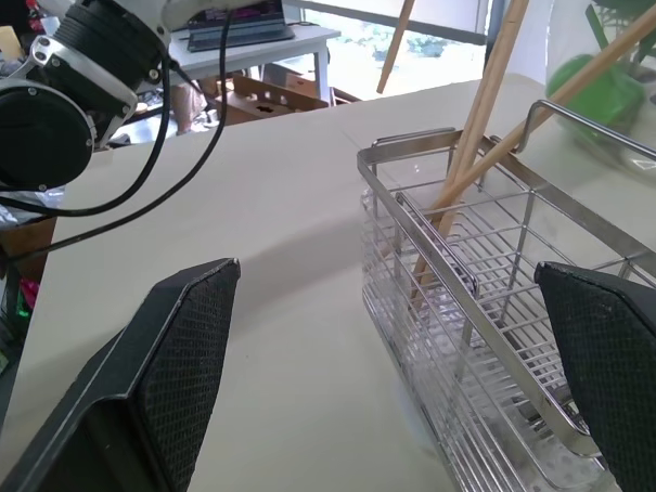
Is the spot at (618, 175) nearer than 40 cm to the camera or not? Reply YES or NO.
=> NO
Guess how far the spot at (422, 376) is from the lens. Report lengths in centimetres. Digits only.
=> 27.5
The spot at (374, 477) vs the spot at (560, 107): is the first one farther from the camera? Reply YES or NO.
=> YES
